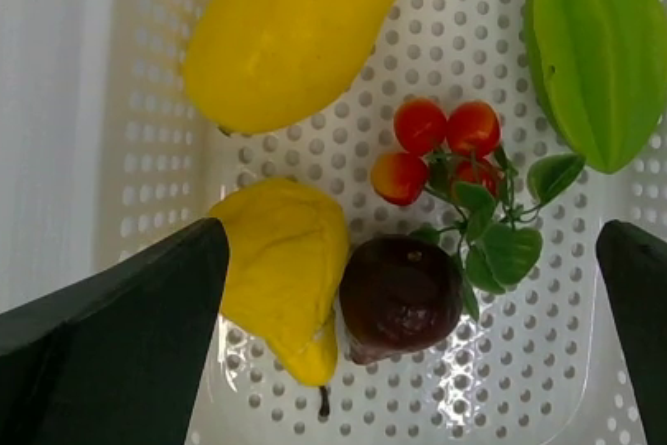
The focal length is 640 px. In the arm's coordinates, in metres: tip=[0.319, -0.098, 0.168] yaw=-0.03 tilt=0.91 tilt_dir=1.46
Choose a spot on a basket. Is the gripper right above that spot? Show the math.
Basket: at (498, 435)
Going straight down, the gripper lands at: (384, 210)
Offset right in the image ~ 0.056 m
Offset up in the image ~ -0.108 m
Image right, in the arm's axes = (cos(yaw), sin(yaw)) = (cos(-0.03), sin(-0.03)) = (1.000, -0.030)
Image up, in the arm's axes = (-sin(yaw), cos(yaw)) = (0.030, 1.000)
Move = offset right * image right + offset up * image up = 0.056 * (1.000, -0.030) + (-0.108) * (0.030, 1.000) = (0.053, -0.110) m
Goal = tip + move = (0.319, -0.098) + (0.053, -0.110) = (0.372, -0.208) m
Length of the move = sqrt(0.053**2 + (-0.110)**2) = 0.122 m
Lined up (within 0.02 m)? 0.122 >= 0.02, so no
